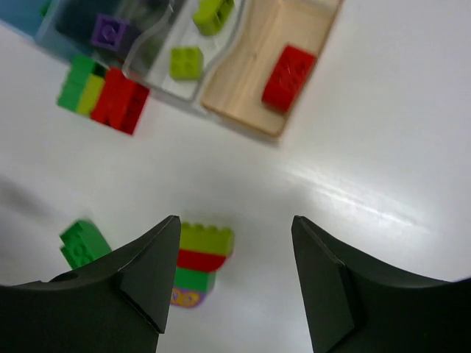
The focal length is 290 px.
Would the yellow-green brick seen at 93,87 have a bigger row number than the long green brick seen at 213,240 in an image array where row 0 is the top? no
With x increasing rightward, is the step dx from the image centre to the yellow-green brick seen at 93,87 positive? no
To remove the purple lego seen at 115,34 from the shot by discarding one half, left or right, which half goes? left
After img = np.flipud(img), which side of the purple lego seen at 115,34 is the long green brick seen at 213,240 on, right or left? right
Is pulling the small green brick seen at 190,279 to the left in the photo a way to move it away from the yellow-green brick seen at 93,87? no
